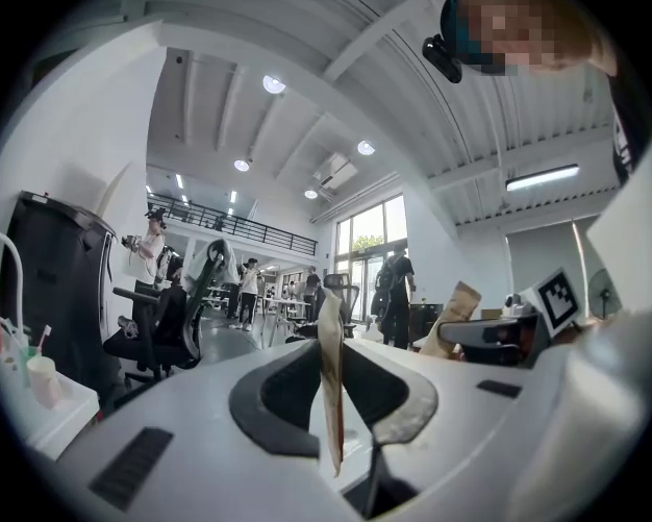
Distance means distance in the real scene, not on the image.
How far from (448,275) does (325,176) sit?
4.511 metres

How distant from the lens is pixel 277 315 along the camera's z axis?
207.4cm

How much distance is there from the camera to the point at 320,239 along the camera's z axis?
6967 millimetres

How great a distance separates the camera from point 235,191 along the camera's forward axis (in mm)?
5471

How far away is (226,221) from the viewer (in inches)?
206.64

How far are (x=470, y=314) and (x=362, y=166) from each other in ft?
20.005

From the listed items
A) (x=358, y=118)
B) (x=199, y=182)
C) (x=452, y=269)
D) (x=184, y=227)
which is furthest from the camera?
(x=199, y=182)

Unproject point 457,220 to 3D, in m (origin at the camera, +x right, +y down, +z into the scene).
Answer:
(2.962, -0.915, 2.855)

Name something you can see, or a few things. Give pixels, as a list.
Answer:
- packet (330, 368)

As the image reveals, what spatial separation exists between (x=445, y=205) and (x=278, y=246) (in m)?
5.417

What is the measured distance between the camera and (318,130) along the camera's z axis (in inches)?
159.50

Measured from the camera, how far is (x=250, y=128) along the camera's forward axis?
13.514 ft

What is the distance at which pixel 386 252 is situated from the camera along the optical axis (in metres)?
4.806

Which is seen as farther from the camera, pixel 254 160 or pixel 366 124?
pixel 254 160

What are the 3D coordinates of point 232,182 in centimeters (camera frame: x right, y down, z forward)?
(-370.3, -310.1, 532.7)

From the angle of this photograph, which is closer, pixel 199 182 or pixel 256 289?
pixel 256 289

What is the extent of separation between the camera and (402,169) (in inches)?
62.38

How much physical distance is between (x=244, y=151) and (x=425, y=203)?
21.336ft
